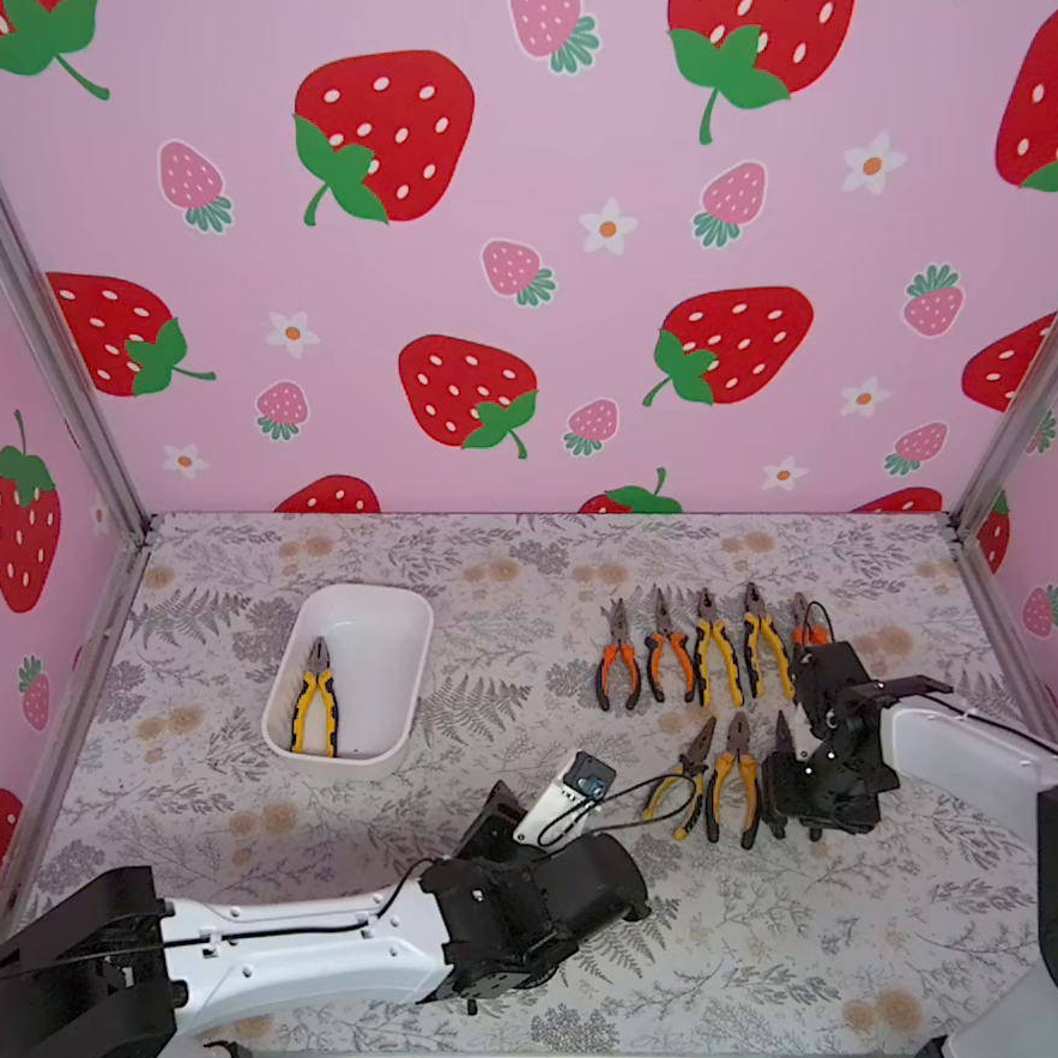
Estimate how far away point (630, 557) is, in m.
1.189
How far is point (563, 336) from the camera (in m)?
1.058
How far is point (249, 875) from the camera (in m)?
0.911
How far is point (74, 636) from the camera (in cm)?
115.2
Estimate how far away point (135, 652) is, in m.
1.091
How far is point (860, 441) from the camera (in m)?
1.177
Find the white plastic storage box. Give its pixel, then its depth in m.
(378, 638), 1.091 m
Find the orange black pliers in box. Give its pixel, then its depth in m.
(653, 645), 1.088 m
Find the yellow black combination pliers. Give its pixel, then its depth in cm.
(319, 677), 104.5 cm
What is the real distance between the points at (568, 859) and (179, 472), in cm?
85.4
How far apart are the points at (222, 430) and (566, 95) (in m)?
0.596
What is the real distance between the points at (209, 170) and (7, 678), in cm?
59.7
